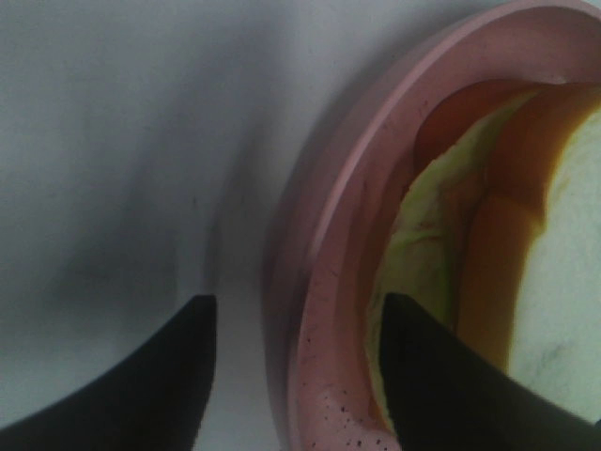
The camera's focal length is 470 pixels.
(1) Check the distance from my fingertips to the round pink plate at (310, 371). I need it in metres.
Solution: 0.050 metres
